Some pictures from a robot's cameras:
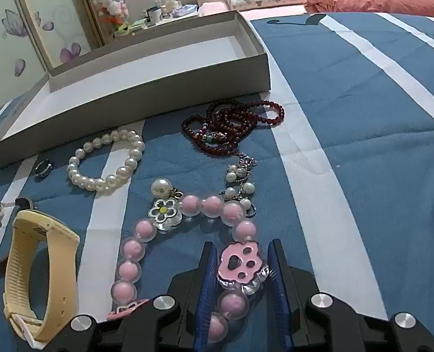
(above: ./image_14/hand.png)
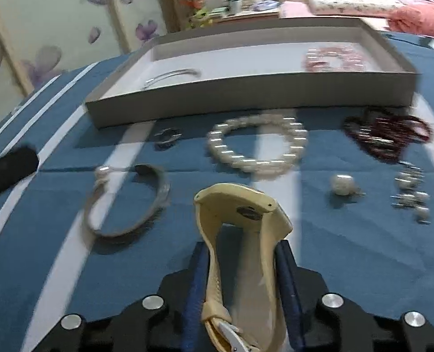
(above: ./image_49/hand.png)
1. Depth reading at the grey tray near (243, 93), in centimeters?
22.1 cm.
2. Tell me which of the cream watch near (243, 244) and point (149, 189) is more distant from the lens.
Point (149, 189).
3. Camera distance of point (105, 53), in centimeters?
131.7 cm.
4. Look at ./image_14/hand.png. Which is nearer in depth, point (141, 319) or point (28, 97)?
Point (141, 319).
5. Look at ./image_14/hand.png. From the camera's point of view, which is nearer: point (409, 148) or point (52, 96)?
Point (409, 148).
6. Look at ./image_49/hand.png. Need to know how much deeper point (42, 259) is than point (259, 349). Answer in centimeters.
7.3 cm.
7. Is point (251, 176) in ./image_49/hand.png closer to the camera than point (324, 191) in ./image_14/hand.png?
No.
